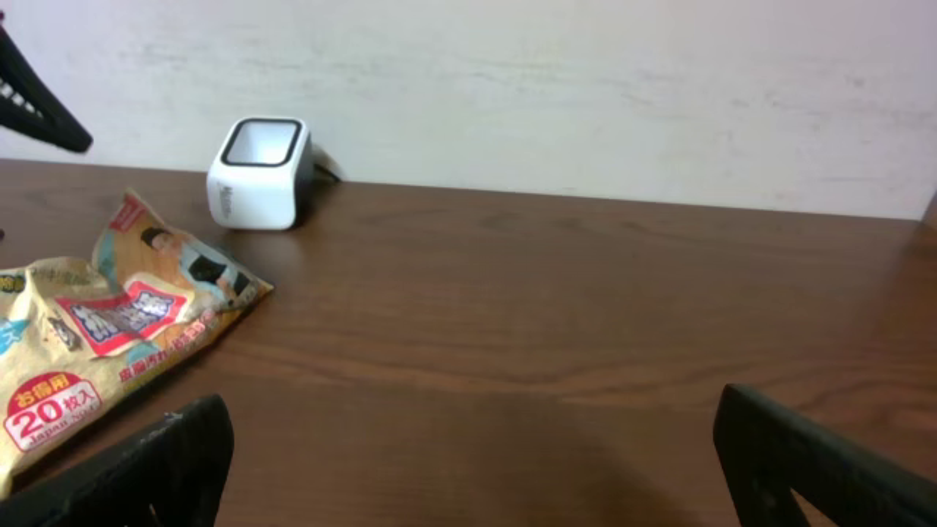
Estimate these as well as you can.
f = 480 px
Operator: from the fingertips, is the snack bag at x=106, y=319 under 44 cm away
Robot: yes
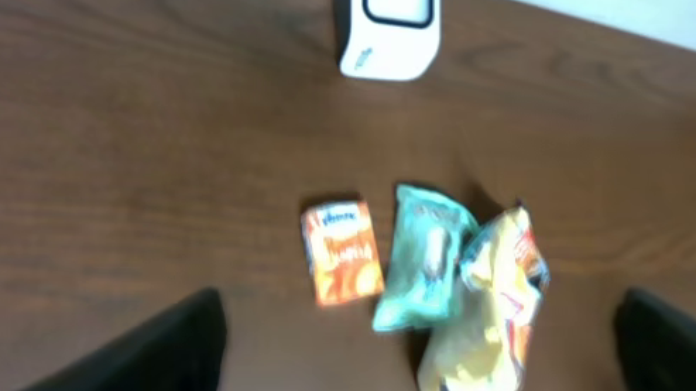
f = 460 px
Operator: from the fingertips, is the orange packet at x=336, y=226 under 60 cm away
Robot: yes
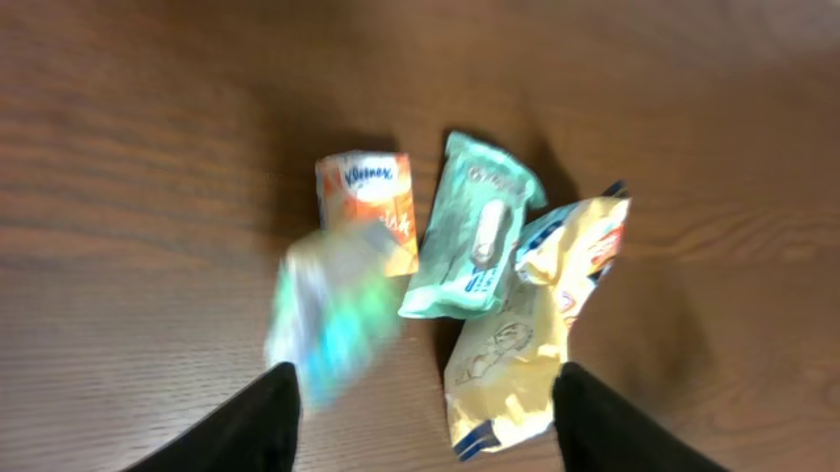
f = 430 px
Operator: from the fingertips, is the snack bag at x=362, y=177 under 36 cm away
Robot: yes
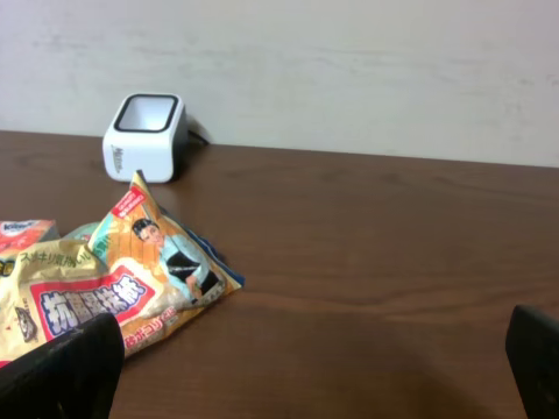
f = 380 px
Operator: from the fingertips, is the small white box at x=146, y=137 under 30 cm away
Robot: no
